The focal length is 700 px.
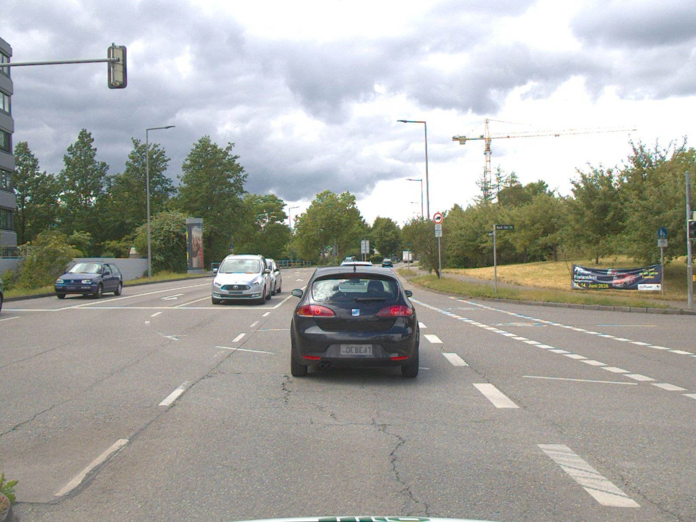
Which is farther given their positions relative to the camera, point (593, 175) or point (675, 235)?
point (593, 175)

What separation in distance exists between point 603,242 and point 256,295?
1857 cm

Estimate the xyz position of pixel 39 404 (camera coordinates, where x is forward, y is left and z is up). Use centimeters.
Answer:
(775, 343, -152)

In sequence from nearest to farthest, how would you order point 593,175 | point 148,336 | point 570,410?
1. point 570,410
2. point 148,336
3. point 593,175

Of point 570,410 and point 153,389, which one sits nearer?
point 570,410

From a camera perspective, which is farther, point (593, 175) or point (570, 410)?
point (593, 175)

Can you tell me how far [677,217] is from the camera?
27.0 meters

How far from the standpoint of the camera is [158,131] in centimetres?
4788

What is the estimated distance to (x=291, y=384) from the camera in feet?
29.4

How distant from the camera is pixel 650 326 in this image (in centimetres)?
1782

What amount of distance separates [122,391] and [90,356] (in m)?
3.57

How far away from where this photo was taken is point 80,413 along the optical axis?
7223mm

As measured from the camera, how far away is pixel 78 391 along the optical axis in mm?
8587

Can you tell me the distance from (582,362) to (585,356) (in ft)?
1.60

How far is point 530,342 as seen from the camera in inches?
542

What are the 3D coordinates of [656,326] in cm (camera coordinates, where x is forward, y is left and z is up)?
(1778, -774, -156)

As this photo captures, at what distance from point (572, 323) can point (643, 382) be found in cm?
930

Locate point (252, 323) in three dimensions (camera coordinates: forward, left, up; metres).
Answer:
(17.73, 2.42, -1.51)

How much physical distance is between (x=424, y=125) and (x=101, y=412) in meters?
41.8

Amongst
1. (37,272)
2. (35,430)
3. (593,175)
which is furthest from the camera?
(37,272)

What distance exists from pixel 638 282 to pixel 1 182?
5365 centimetres

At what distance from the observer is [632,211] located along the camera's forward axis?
3050cm

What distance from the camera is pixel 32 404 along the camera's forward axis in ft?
25.2
